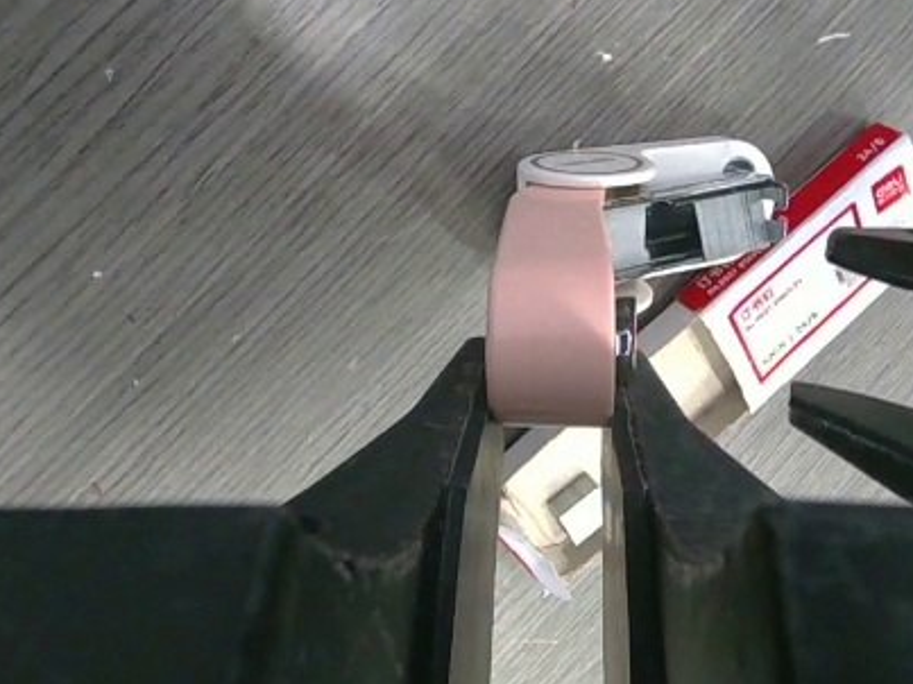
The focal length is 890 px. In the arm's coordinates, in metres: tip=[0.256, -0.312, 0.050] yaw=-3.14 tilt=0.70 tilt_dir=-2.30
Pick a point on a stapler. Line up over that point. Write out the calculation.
Stapler: pixel (553, 277)
Spot straight below the gripper: (459, 284)
Error right in the picture ≈ -0.014 m, ignoring height (the point only appears right of the landing spot because of the viewpoint)
Error up in the picture ≈ 0.028 m
Picture right, in the arm's axes = (cos(yaw), sin(yaw)) = (cos(-3.14), sin(-3.14)) = (-1.000, -0.002)
Picture up, in the arm's axes = (-sin(yaw), cos(yaw)) = (0.002, -1.000)
Move = error right × picture right + error up × picture up = -0.014 × (-1.000, -0.002) + 0.028 × (0.002, -1.000) = (0.014, -0.028) m
Target = tip + move = (0.256, -0.312) + (0.014, -0.028) = (0.270, -0.340) m
Length of the move = √(0.014² + (-0.028)²) = 0.031 m
Lined up before moving (within 0.02 m)? 0.031 ≥ 0.02, so no
